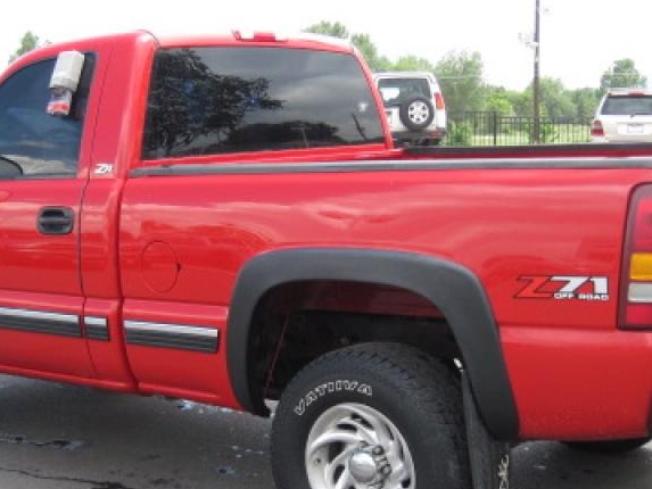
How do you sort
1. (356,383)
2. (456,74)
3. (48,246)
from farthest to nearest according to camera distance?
(456,74) > (48,246) > (356,383)

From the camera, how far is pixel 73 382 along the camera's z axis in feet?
15.0

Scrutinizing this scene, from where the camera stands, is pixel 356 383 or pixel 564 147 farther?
pixel 564 147

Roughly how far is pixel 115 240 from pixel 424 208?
142cm

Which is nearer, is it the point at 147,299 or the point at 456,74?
the point at 147,299

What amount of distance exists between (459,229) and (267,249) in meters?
0.76

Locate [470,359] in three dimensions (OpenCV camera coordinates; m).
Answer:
(0.46, 0.37, 3.26)

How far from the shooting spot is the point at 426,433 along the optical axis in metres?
3.37

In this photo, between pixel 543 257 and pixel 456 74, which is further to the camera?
pixel 456 74

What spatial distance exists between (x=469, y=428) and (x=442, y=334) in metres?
0.54

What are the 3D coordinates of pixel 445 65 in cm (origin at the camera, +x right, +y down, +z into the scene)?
(661, -989, 5739)

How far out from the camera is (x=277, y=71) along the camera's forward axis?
477 centimetres

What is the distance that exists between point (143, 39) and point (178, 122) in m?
0.37

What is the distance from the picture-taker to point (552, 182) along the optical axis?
122 inches

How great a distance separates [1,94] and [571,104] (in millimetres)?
78146

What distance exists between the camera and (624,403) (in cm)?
307

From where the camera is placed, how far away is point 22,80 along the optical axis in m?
4.76

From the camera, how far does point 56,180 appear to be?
439cm

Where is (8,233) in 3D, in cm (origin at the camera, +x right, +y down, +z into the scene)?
(-139, -5, 453)

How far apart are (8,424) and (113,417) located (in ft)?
1.86

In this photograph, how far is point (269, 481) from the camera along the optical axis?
4.68 m

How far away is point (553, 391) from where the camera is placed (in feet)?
10.4

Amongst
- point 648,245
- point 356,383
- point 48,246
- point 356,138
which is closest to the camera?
point 648,245
